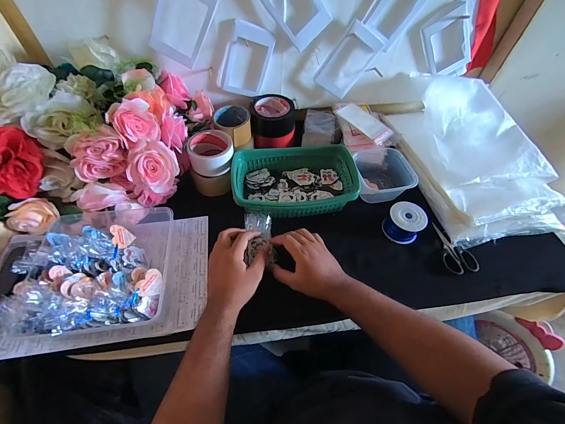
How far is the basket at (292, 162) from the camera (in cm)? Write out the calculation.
Edge pixels: (231, 185), (359, 178)
Actual size: about 26.6 cm
Size in pixels = sqrt((359 - 231)^2 + (185 - 178)^2) = 128 px
Focal length: about 270 px
Distance = focal length * actual size / size in pixels = 270 * 26.6 / 128 = 56.1 cm
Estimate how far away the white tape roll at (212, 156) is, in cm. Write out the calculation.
Edge pixels: (186, 150), (234, 150)
Actual size: about 9.9 cm
Size in pixels = 234 - 186 = 48 px
Distance = focal length * actual size / size in pixels = 270 * 9.9 / 48 = 55.7 cm
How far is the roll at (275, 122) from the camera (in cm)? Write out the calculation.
Edge pixels: (250, 112), (295, 112)
Actual size: about 10.8 cm
Size in pixels = 295 - 250 = 45 px
Distance = focal length * actual size / size in pixels = 270 * 10.8 / 45 = 64.8 cm
